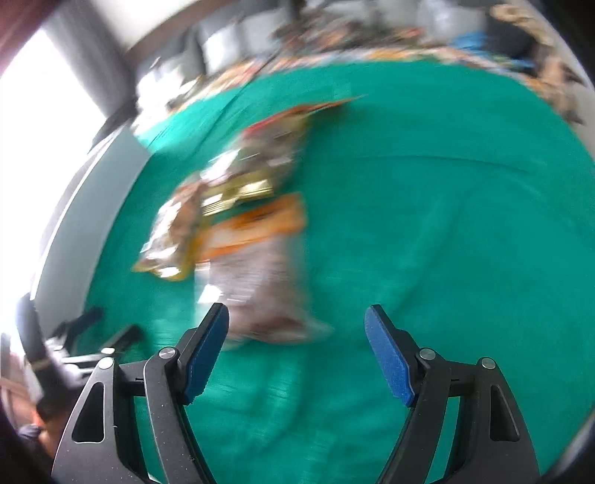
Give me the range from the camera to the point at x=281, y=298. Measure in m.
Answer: The point at x=281, y=298 sits about 0.144 meters away.
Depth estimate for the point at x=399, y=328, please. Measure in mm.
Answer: Estimated at 122 millimeters.
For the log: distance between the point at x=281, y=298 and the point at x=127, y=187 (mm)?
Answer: Close to 416 millimeters.
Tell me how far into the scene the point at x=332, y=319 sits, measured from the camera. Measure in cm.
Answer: The camera is 13.8 centimeters from the point at x=332, y=319.
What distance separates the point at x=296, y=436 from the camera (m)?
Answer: Maybe 0.105 meters.
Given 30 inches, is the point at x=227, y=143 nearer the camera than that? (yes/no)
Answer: Yes.
